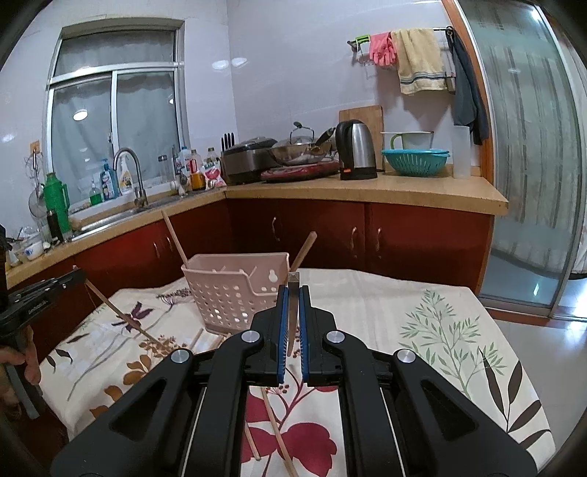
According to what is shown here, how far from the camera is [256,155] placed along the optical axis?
3.699ft

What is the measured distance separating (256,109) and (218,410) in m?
1.766

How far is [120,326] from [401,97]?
4.627 feet

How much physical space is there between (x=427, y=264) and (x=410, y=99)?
32.31 inches

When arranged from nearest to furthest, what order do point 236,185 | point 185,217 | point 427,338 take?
point 427,338, point 185,217, point 236,185

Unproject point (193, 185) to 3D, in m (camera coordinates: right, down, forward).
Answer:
(-0.646, -0.329, 1.328)

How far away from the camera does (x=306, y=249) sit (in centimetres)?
27.0

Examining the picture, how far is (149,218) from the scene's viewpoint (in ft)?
2.587

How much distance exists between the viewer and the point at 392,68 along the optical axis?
81.1 cm

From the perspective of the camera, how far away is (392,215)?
59.5 cm

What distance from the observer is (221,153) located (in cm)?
132.4

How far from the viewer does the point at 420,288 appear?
446mm

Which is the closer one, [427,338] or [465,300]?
[427,338]

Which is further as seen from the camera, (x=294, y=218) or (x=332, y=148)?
(x=332, y=148)

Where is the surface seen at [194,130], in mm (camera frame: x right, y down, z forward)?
(-727, -775, 1411)

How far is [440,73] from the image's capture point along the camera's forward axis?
647 millimetres

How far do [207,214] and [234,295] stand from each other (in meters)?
0.770
